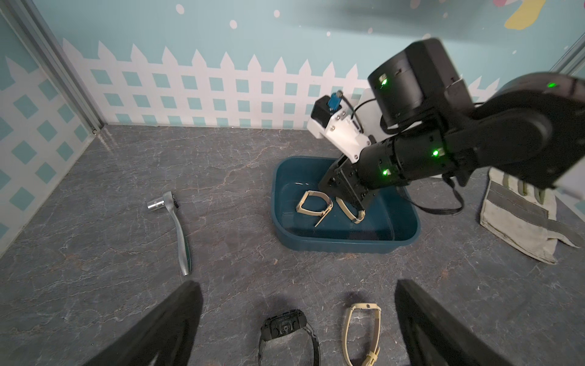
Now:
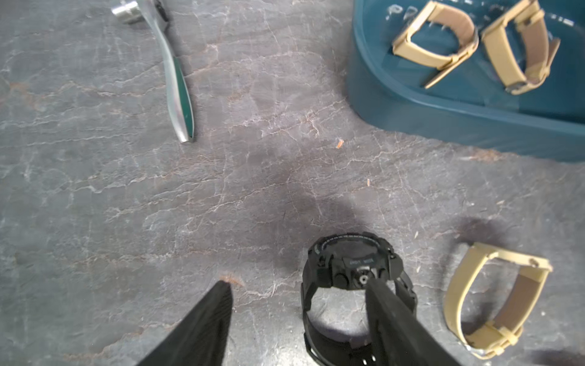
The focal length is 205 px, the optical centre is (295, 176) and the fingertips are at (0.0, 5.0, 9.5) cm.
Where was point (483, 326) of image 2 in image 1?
[365, 358]
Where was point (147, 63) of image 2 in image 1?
[162, 231]
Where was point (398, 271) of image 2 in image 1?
[304, 322]
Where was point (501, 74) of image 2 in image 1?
[348, 215]
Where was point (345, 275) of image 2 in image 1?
[277, 329]
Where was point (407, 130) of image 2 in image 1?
[308, 250]
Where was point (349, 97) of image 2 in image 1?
[277, 236]
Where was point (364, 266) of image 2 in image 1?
[285, 320]
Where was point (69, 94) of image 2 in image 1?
[108, 257]
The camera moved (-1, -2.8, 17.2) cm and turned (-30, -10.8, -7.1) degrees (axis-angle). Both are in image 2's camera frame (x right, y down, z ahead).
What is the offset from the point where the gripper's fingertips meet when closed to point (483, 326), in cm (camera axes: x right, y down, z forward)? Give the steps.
Match in image 1: (365, 358)
Lens distortion: small
Corrected for the turn = (365, 358) rotated by (30, 10.8, 7.1) degrees = (374, 231)
Shift in x = 374 - 483 = -109 px
Pixels from centre = 374 - 295 = 79 px
Depth = (focal length · move right - pixels from centre · move ahead) / shift = (205 · (-1) - 79 · 17.2) / (-109) = (-205 - 1358.8) / (-109) = -1563.8 / (-109) = 14.3 cm
Right of the camera ≈ 13.2 cm
Down from the camera ≈ 9.8 cm
From the fingertips = (right, down, depth) - fingertips = (13.2, 9.8, 14.3) - (0.0, 5.0, 9.5) = (13.2, 4.8, 4.8) cm
Between the fingers? no
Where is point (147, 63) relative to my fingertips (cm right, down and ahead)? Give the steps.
Match in image 1: (162, 231)
Lens distortion: small
Corrected for the turn = (162, 231) rotated by (30, 10.8, 7.1) degrees = (211, 107)
Shift in x = 211 - 147 = 64 px
Pixels from centre = 211 - 295 = -84 px
Depth = (focal length · move right - pixels from centre · move ahead) / shift = (205 · (-1) - (-84) · 17.2) / 64 = (-205 - (-1444.8)) / 64 = 1239.8 / 64 = 19.4 cm
Right of the camera ≈ -14.1 cm
Down from the camera ≈ -10.0 cm
From the fingertips = (right, down, depth) - fingertips = (-14.1, -10.0, 19.4) - (0.0, 5.0, 9.5) = (-14.1, -15.0, 9.9) cm
Between the fingers? no
